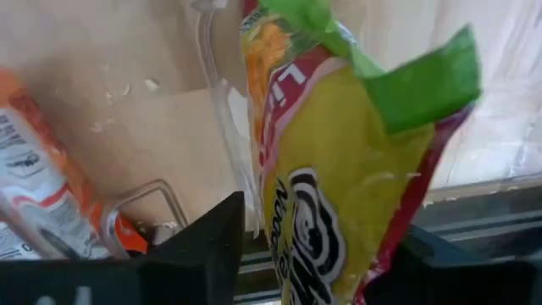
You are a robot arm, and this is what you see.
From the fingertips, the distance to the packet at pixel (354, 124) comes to 61 millimeters.
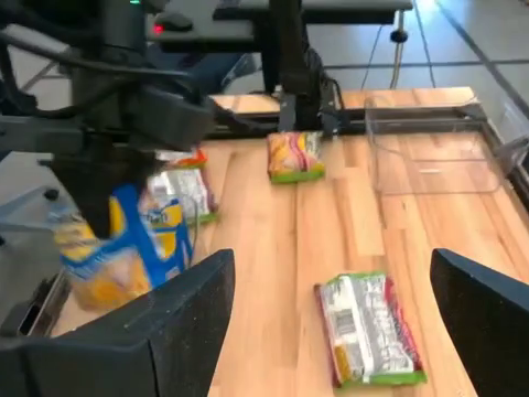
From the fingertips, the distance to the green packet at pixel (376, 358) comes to 357 millimeters.
